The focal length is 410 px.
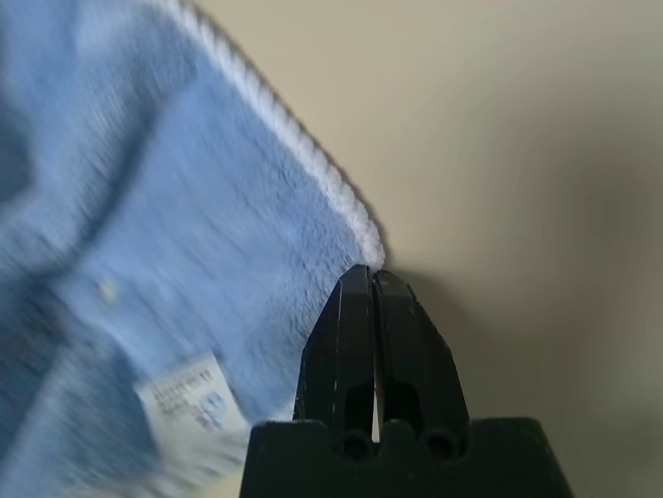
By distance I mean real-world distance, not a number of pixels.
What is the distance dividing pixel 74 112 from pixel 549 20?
151mm

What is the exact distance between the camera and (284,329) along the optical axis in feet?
0.430

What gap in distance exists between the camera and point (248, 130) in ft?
0.426

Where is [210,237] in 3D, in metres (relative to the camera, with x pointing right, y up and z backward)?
(-0.037, 0.004, -0.132)

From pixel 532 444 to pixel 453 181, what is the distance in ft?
0.262

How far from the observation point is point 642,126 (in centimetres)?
11.2

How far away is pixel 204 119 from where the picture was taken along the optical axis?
13.2cm

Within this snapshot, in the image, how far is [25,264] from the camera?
139 millimetres

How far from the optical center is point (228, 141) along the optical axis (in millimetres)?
131

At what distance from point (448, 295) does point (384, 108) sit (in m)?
0.060

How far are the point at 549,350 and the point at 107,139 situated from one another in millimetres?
151

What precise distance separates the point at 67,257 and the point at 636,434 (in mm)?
181

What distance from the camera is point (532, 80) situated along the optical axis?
118mm

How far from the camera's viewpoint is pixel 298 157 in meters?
0.128

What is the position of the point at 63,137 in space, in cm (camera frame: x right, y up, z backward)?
(-9.0, 3.8, -13.9)

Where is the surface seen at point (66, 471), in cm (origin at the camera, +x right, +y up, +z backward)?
(-8.9, -7.6, -14.0)

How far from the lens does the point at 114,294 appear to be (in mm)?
136

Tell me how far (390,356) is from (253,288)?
60mm
